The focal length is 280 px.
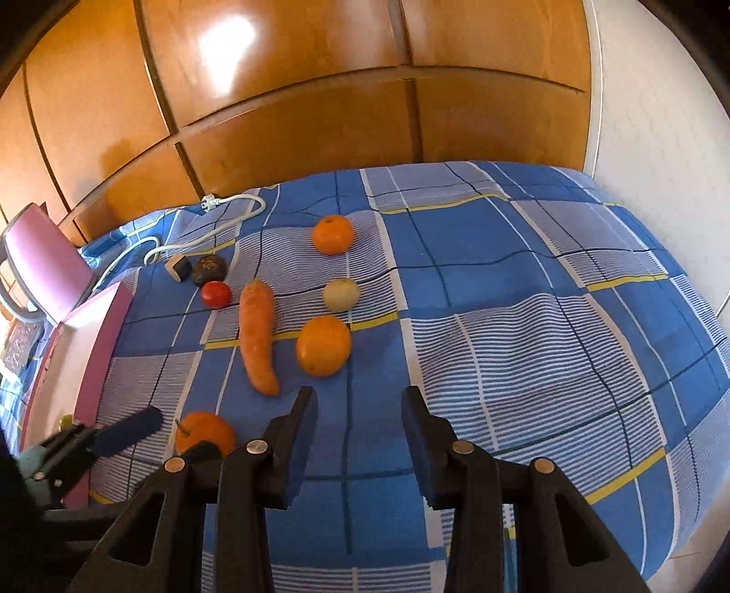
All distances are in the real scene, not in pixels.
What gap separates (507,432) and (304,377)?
0.130 m

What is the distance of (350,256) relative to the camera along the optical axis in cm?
26.1

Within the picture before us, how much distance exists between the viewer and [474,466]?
0.067m

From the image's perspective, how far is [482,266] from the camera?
21.9 cm

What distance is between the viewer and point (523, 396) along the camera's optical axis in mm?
141

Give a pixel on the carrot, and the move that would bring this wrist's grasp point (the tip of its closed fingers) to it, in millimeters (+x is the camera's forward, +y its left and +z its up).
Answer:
(257,335), offset (60, 72, 25)

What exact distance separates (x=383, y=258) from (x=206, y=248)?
0.236 metres

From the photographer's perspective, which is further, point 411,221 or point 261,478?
point 411,221

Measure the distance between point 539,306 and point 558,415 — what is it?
0.087 metres

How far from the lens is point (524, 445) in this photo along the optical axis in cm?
12.1

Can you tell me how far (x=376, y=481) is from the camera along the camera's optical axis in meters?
0.124

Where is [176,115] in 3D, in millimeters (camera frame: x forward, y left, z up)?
(298, 304, 339)

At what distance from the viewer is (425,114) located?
35.0 centimetres

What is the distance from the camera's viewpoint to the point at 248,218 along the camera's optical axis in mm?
328

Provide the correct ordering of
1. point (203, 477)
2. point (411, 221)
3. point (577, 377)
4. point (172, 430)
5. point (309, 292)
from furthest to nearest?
point (411, 221) → point (309, 292) → point (172, 430) → point (577, 377) → point (203, 477)

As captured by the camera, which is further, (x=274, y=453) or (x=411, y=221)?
(x=411, y=221)

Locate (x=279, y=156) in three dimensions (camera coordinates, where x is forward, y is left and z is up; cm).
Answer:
(39.2, 13.0, 26.7)

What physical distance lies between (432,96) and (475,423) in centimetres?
45.1
